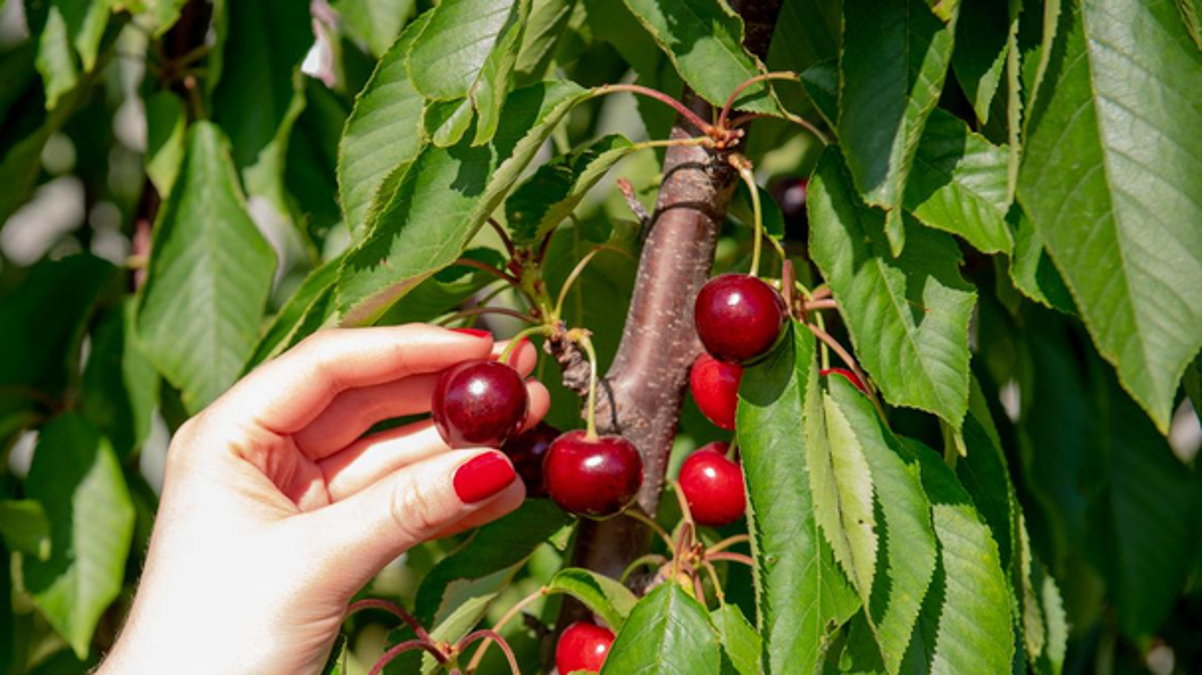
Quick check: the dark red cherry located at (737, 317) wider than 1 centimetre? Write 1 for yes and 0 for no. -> 1
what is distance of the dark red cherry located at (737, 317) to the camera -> Approximately 50.6 centimetres
